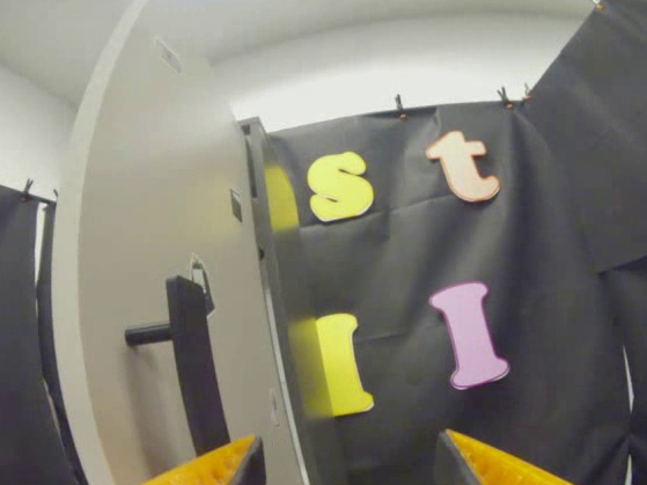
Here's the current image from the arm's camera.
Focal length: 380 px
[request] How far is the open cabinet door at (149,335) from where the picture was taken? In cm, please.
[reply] ~15.4 cm
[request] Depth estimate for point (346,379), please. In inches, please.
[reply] ~32.0 in
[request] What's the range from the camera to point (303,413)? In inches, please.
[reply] ~16.1 in
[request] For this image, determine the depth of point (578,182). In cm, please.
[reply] ~71.5 cm
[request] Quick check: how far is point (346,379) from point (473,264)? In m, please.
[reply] ~0.428 m
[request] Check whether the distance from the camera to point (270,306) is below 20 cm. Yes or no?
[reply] no
